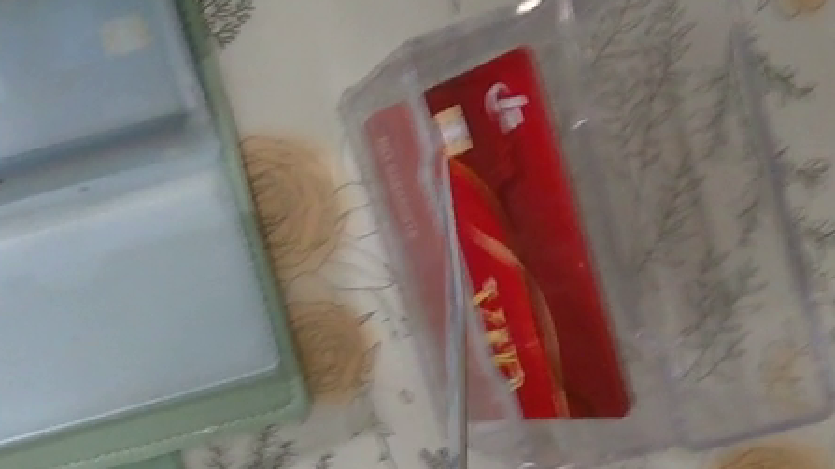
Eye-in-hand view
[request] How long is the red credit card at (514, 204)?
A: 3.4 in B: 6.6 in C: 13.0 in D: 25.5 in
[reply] A: 3.4 in
